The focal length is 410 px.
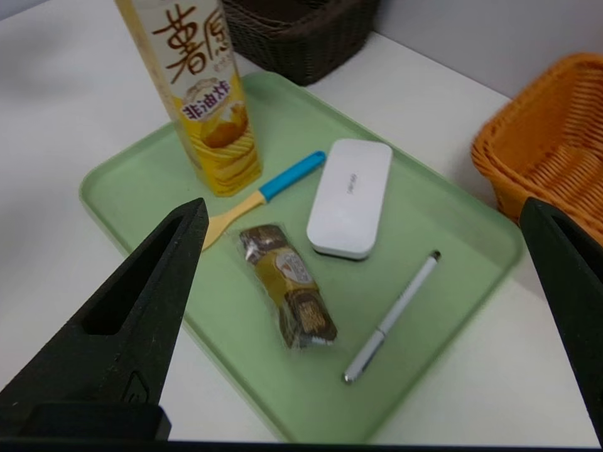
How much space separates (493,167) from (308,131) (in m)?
0.220

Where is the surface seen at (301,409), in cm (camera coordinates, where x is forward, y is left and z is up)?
(29.9, -0.1, -13.5)

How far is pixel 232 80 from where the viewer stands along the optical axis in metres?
0.336

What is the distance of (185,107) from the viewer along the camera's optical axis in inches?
12.97

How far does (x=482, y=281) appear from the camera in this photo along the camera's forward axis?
0.338m

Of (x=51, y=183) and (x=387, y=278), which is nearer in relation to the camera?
(x=387, y=278)

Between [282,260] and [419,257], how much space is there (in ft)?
0.407

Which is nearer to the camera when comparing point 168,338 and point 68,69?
point 168,338

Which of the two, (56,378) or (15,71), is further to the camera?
(15,71)

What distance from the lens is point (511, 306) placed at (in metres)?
0.326

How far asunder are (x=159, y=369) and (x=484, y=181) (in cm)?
38.9

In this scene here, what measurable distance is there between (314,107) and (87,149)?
10.45 inches

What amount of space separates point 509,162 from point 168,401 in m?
0.348

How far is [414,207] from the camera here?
1.273 ft

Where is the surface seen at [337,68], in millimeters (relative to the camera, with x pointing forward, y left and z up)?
(530, -48, 206)

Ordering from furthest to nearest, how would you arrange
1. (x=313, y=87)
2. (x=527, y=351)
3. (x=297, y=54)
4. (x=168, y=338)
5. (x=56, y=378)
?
(x=313, y=87) → (x=297, y=54) → (x=527, y=351) → (x=168, y=338) → (x=56, y=378)

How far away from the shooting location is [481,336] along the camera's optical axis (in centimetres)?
31.5

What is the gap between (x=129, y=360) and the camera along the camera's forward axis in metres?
0.073

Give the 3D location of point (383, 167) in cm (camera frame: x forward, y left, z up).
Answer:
(38.4, -7.8, 5.6)

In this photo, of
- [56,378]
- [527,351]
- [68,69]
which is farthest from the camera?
[68,69]

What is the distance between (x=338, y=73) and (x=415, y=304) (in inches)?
12.86

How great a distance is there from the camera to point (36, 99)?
546 millimetres

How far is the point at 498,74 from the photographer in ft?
1.523
